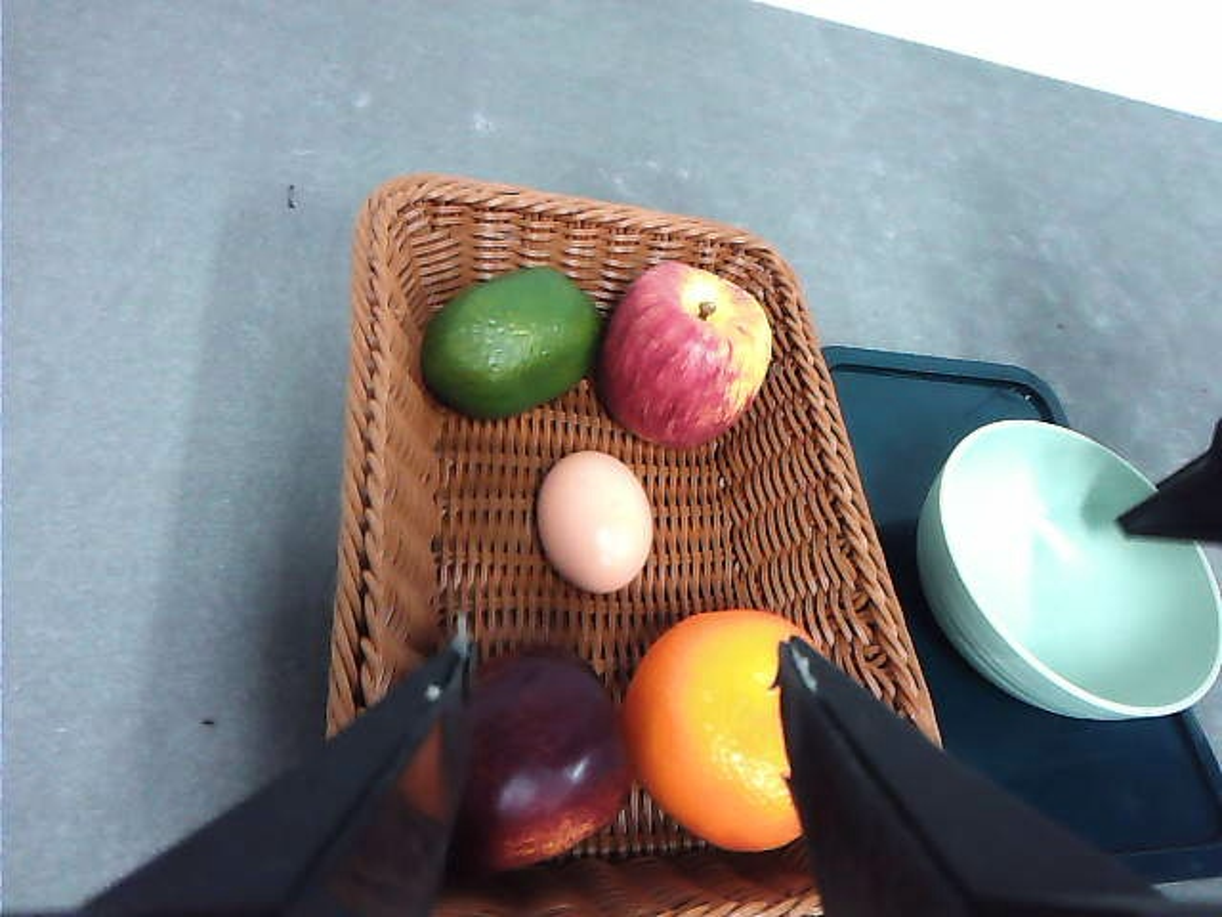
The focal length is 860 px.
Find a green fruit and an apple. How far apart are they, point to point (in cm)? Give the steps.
Green fruit: at (510, 342), depth ≈ 33.7 cm
Apple: at (690, 335), depth ≈ 34.3 cm
Offset in the image plane ≈ 7.0 cm
Depth offset = 34.3 - 33.7 = 0.6 cm
Distance = √(offset in the image plane² + depth offset²) = √(7.0² + 0.6²) = 7.0 cm
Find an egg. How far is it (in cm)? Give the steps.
Pixel: (596, 516)
Edges: (594, 451), (594, 591)
Span in pixels = 591 - 451 = 140 px
True span ≈ 5.6 cm
Depth = focal length · true span / span in pixels = 860 · 5.6 / 140 = 34.4 cm
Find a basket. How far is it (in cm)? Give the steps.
Pixel: (760, 516)
Edges: (346, 454), (852, 459)
Span in pixels = √((852 - 346)² + (459 - 454)²) = 506 px
True span ≈ 19.9 cm
Depth = focal length · true span / span in pixels = 860 · 19.9 / 506 = 33.8 cm
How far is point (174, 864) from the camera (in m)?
0.074
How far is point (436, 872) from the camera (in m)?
0.108
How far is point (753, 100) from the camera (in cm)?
59.7
